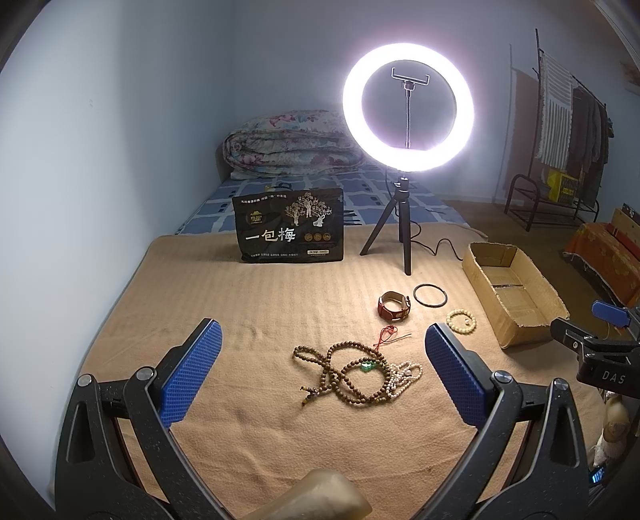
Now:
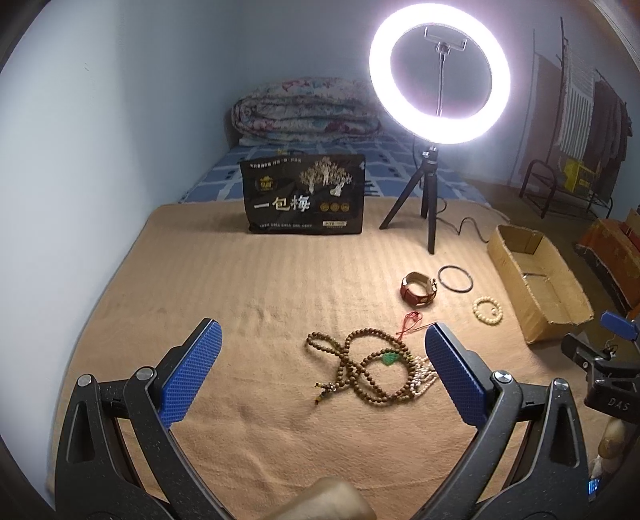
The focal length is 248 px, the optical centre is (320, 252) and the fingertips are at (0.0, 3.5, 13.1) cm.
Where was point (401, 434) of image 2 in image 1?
[380, 431]
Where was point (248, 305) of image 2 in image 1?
[242, 325]
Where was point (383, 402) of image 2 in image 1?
[362, 403]
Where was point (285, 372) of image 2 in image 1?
[275, 379]
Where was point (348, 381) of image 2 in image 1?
[330, 386]
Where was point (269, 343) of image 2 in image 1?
[261, 356]
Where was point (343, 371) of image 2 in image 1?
[325, 377]
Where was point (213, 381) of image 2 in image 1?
[211, 388]
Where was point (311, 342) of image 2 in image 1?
[298, 354]
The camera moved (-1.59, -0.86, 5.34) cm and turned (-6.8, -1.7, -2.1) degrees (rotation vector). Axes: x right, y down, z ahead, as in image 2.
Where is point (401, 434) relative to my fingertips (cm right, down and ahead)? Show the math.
Same point in image 1: (380, 431)
Lens distortion: too large to triangulate
Estimated depth ≈ 21.0 cm
Right of the camera ≈ 9.1 cm
Down from the camera ≈ 20.4 cm
From the fingertips = (right, down, depth) - fingertips = (9.1, 20.4, 21.0) - (0.0, 3.5, 13.1) = (9.1, 16.9, 7.9) cm
Between the fingers? no
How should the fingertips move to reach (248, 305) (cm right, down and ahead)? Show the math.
Same point in image 1: (242, 325)
Lens distortion: too large to triangulate
Estimated depth ≈ 35.7 cm
Right of the camera ≈ -10.9 cm
Down from the camera ≈ 8.1 cm
From the fingertips = (right, down, depth) - fingertips = (-10.9, 8.1, 35.7) - (0.0, 3.5, 13.1) = (-10.9, 4.6, 22.6) cm
Between the fingers? no
